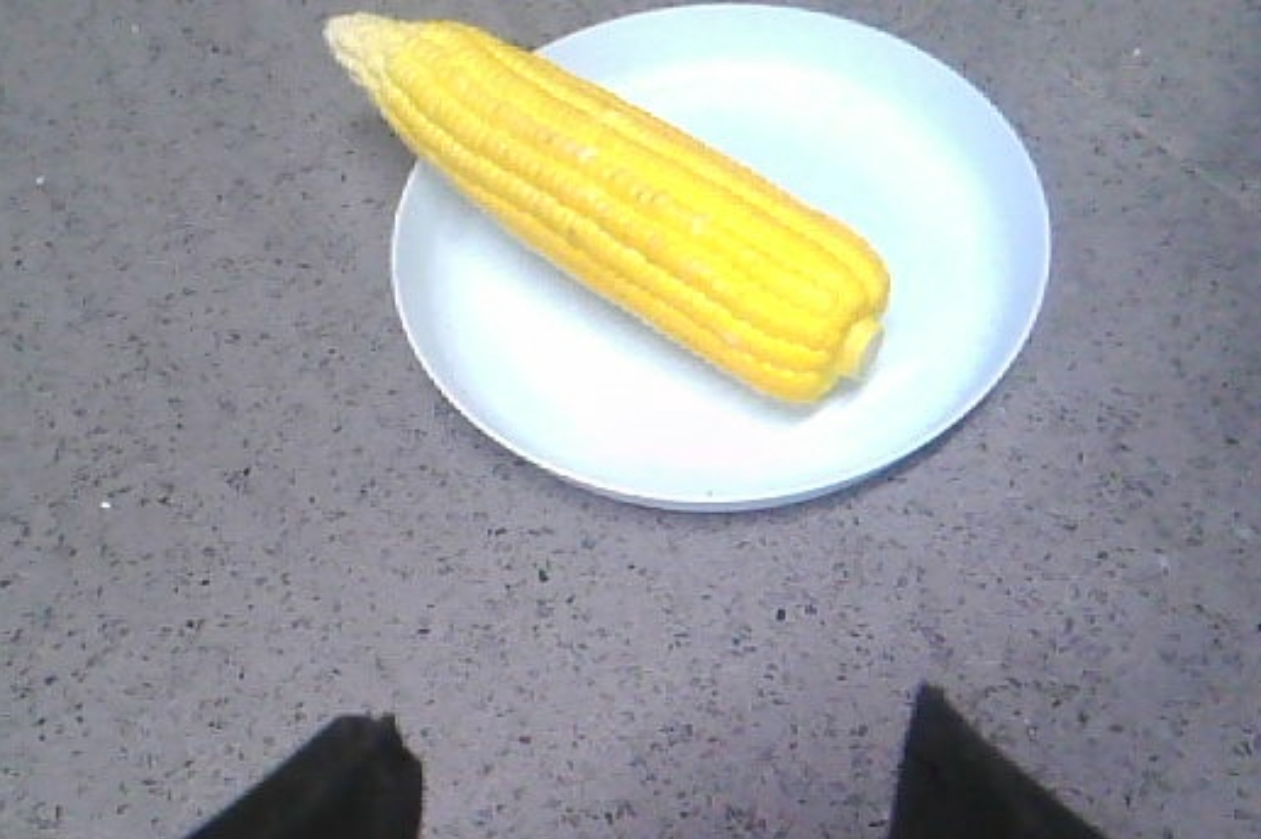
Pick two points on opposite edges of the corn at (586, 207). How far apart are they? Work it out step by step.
True size ≈ 4.5 cm
Opposite edges: (555, 262), (643, 113)
Size in the image = √((643 − 555)² + (262 − 113)²) = 173 px
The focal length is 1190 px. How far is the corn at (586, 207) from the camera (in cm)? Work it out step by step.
Distance = focal length × true size ÷ size in the image = 1190 × 4.5 ÷ 173 = 31.0 cm
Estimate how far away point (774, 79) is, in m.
0.384
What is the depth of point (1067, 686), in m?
0.286
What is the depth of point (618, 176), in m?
0.304
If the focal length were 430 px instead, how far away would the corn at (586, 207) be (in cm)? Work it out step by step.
Distance = focal length × true size ÷ size in the image = 430 × 4.5 ÷ 173 = 11.2 cm
